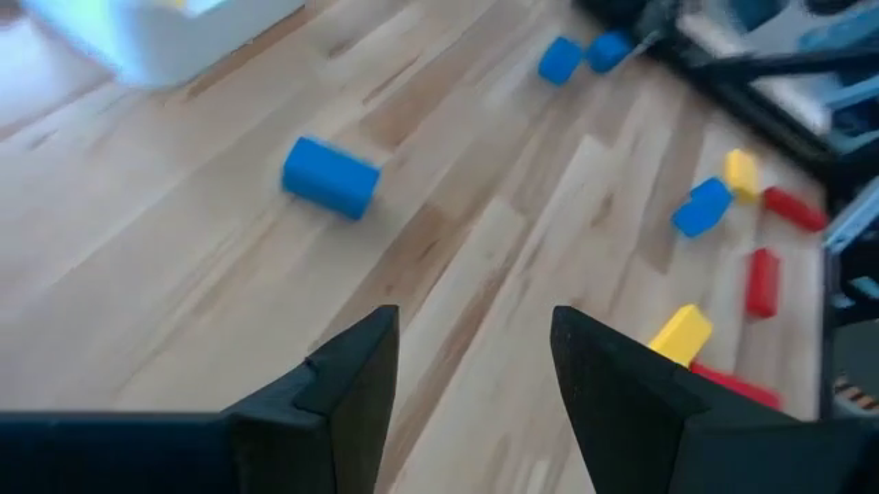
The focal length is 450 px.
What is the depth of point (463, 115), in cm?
41.2
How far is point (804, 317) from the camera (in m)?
0.46
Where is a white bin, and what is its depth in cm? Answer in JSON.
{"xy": [157, 41], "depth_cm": 28.1}
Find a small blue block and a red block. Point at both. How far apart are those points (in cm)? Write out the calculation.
Small blue block: pixel (563, 55), depth ~ 46.6 cm
Red block: pixel (811, 218), depth ~ 52.3 cm
Gap in the image plane ~ 35.3 cm
Depth gap = 52.3 - 46.6 = 5.7 cm
Straight-line distance = sqrt(gap in the image plane**2 + depth gap**2) = sqrt(35.3**2 + 5.7**2) = 35.8 cm
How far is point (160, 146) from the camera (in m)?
0.30
